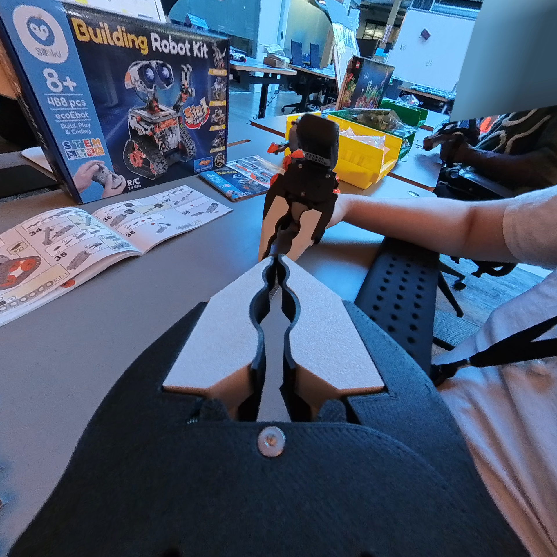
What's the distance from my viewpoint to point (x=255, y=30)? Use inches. 183.3in or so.
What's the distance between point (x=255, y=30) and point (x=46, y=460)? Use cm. It comes to 678.2cm.
